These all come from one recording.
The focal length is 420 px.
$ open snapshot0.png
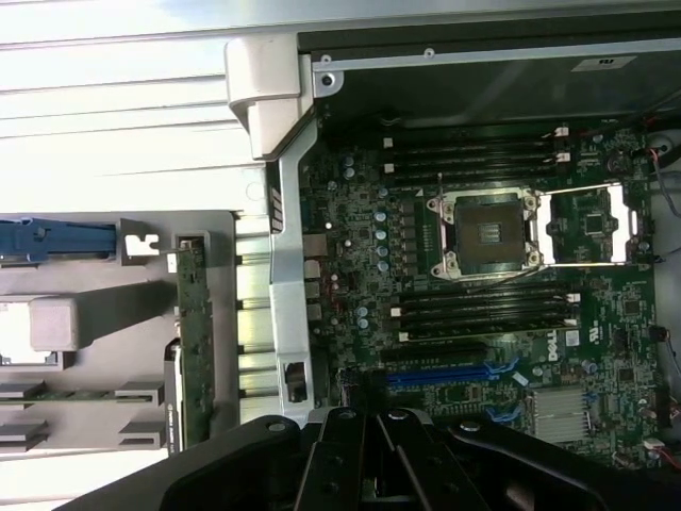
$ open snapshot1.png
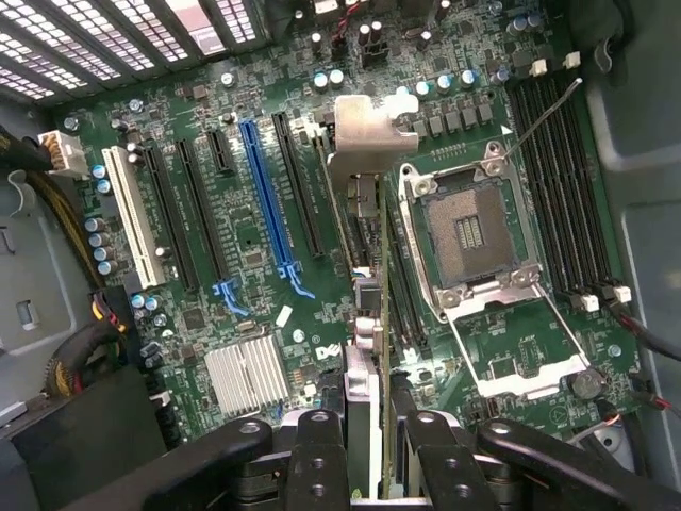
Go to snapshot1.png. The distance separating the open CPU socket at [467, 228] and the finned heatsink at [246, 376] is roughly 16.6 cm.
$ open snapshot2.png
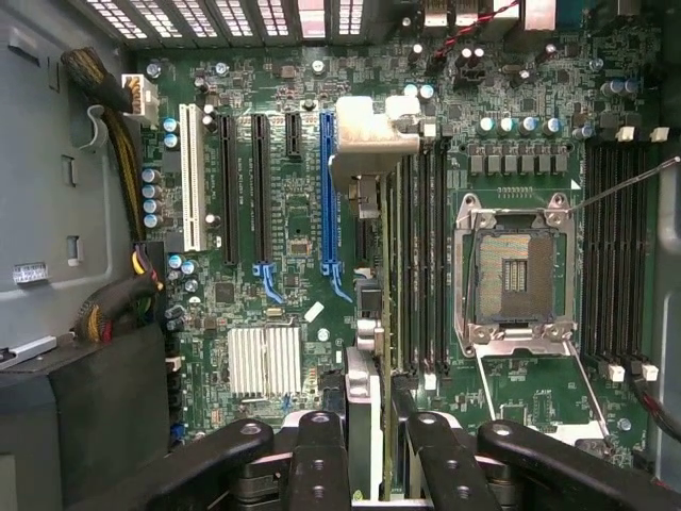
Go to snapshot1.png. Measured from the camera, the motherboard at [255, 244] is 26.3 cm away.
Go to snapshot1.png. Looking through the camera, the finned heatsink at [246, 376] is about 26.0 cm away.
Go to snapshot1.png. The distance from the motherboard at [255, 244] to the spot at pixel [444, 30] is 17.6 cm.
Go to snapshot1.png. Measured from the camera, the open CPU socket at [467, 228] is 26.1 cm away.
